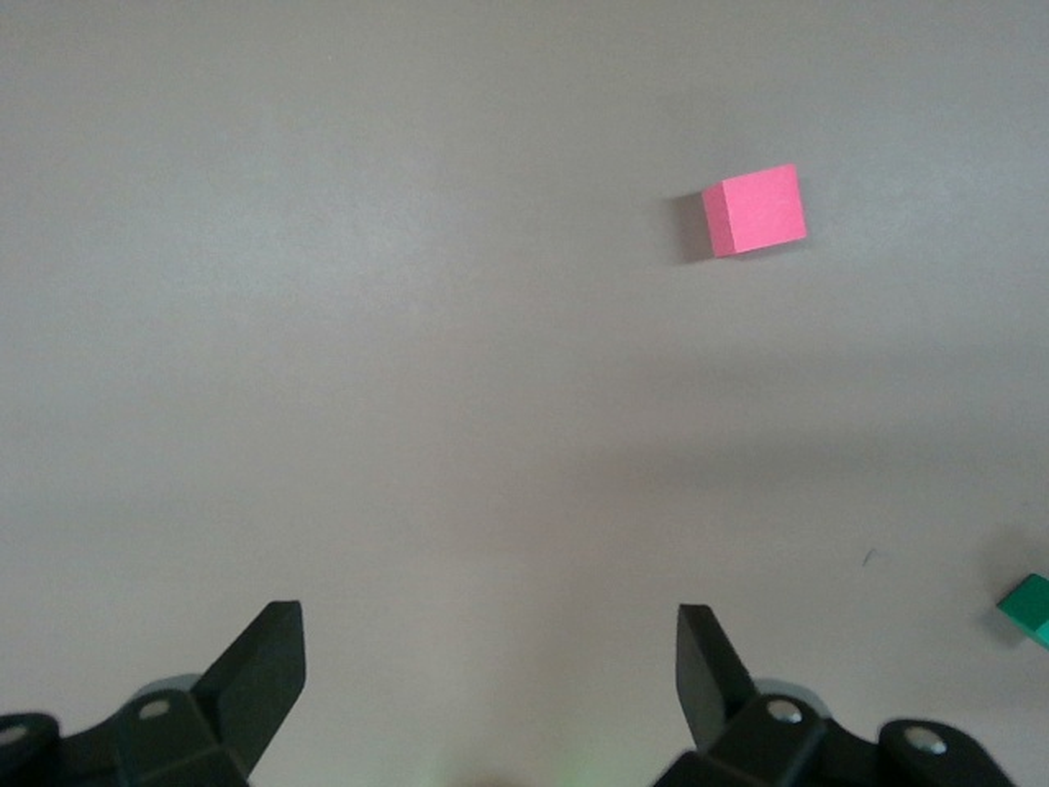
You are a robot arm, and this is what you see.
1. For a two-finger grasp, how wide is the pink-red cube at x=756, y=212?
The width across the pink-red cube at x=756, y=212 works out to 7.5cm.
